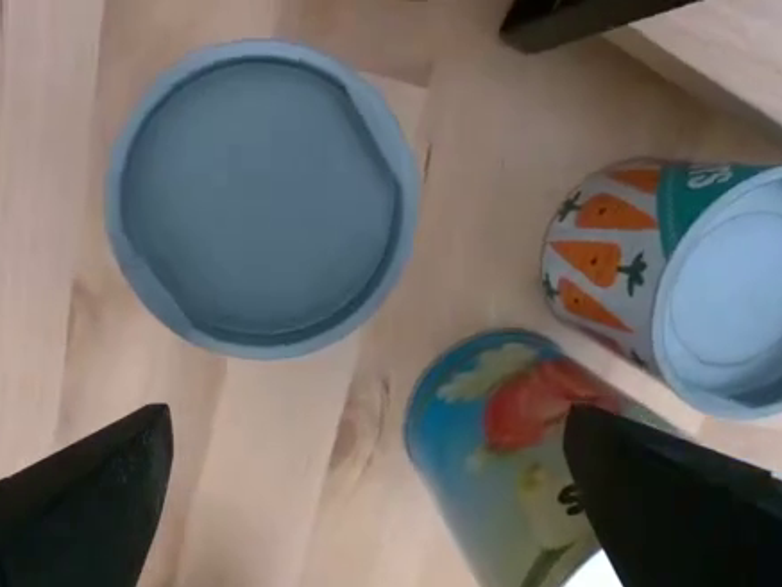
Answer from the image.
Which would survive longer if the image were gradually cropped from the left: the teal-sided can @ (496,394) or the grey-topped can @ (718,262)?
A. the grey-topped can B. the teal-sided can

A

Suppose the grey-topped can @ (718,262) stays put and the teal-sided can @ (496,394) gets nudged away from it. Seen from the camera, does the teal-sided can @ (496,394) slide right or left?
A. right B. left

B

